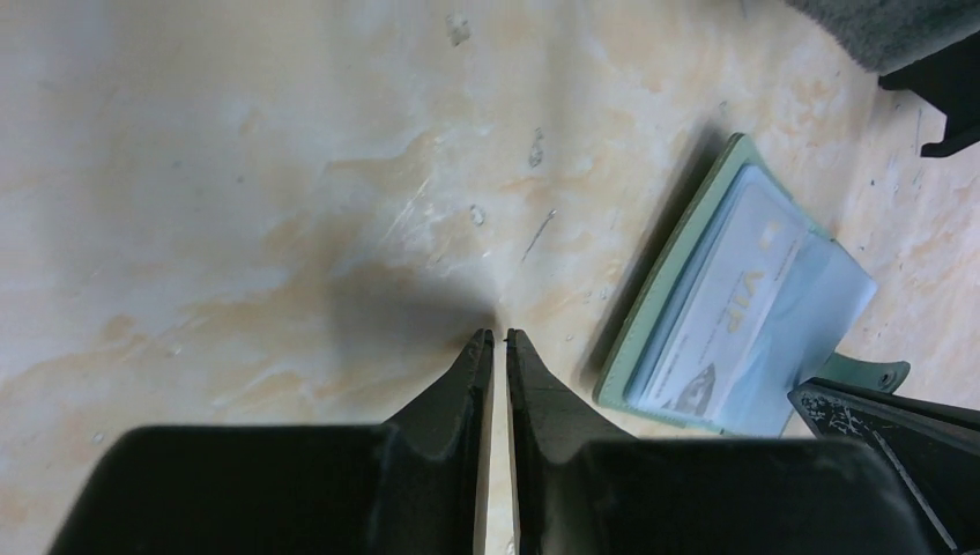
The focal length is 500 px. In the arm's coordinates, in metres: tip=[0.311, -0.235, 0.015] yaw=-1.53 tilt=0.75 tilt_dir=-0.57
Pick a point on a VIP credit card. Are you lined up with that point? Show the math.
VIP credit card: pixel (764, 231)
Where the gripper would land, going straight down: (498, 342)
Error right in the picture ~ 0.112 m
Error up in the picture ~ 0.024 m
Picture right, in the arm's axes = (cos(yaw), sin(yaw)) = (cos(-1.53), sin(-1.53)) = (0.041, -0.999)
Picture up, in the arm's axes = (-sin(yaw), cos(yaw)) = (0.999, 0.041)
Move = error right * picture right + error up * picture up = 0.112 * (0.041, -0.999) + 0.024 * (0.999, 0.041) = (0.029, -0.111) m
Goal = tip + move = (0.311, -0.235) + (0.029, -0.111) = (0.340, -0.346) m
Length of the move = sqrt(0.029**2 + (-0.111)**2) = 0.115 m
Lined up (within 0.02 m)? 0.115 >= 0.02, so no
